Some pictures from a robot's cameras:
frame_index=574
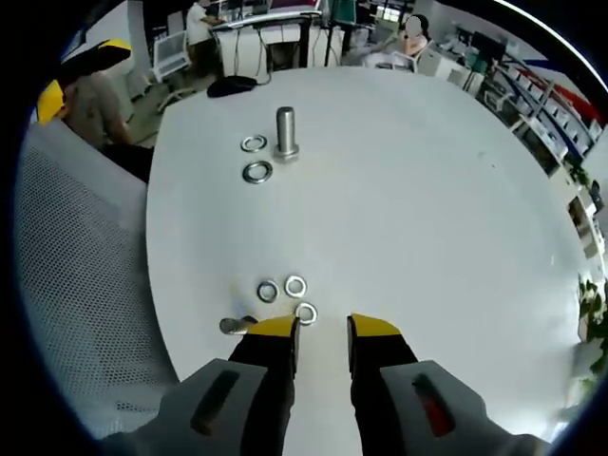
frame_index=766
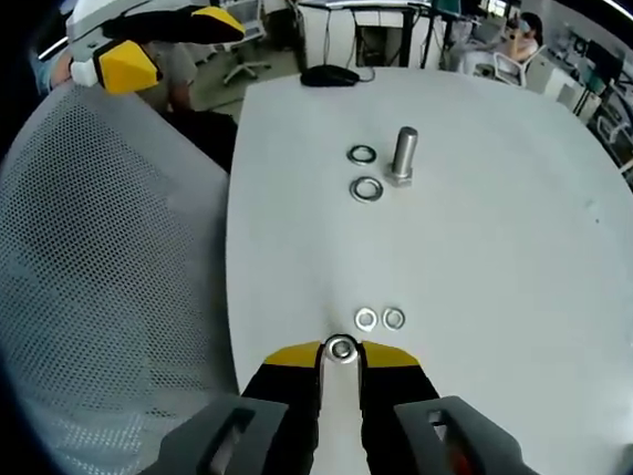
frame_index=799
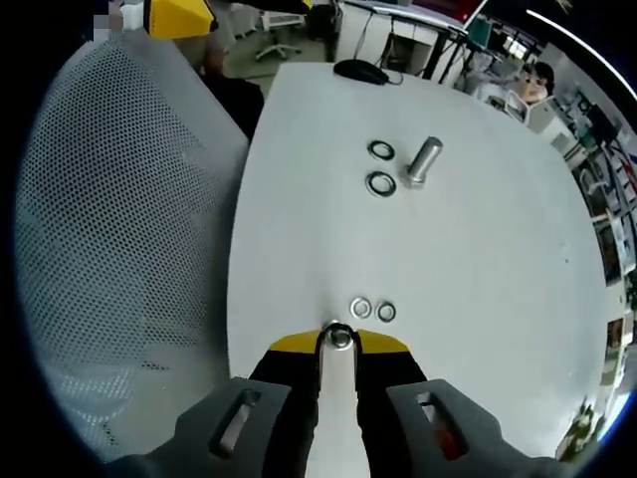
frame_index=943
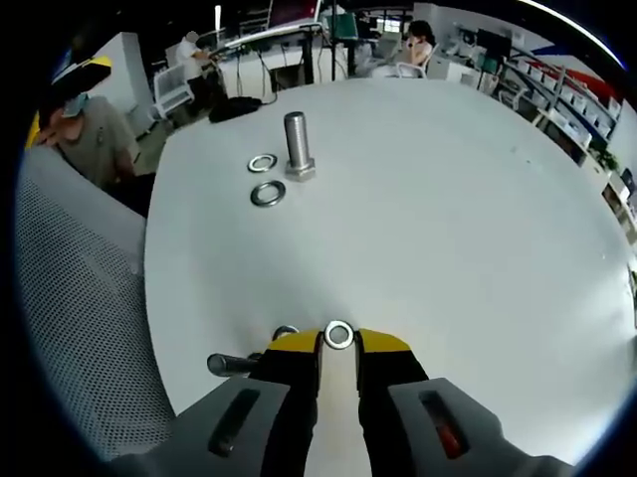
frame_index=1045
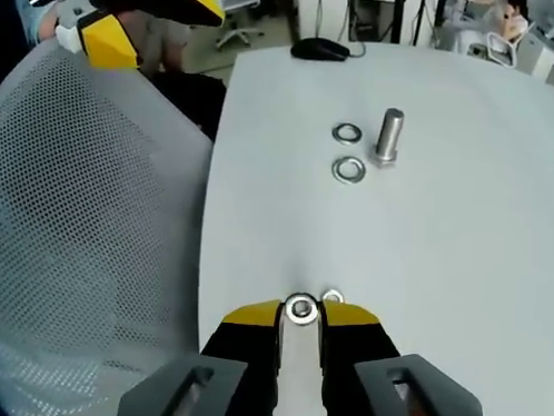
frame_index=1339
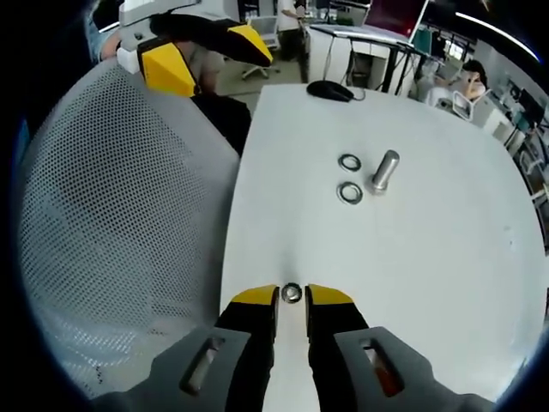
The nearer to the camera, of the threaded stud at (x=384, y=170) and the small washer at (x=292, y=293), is the small washer.
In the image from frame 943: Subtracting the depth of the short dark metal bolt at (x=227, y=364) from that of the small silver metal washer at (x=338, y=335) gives 5.8 cm.
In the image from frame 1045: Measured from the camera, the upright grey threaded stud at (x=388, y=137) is 19.9 cm away.
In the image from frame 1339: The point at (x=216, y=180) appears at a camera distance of 23.2 cm.
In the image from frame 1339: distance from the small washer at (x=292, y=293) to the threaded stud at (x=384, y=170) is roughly 17.2 cm
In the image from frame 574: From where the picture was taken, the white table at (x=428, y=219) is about 20.5 cm away.
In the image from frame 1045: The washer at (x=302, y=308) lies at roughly 12.7 cm from the camera.
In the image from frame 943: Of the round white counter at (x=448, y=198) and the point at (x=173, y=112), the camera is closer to the round white counter at (x=448, y=198).
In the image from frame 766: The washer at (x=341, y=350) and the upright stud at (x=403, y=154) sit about 18.3 cm from each other.
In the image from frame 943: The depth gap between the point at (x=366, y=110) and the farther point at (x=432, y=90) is 14.1 cm.
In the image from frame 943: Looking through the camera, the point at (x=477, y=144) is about 26.5 cm away.
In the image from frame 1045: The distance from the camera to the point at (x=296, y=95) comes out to 31.6 cm.
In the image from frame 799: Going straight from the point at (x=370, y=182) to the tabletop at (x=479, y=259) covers 15.9 cm.
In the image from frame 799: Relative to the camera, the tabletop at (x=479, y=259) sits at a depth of 20.5 cm.
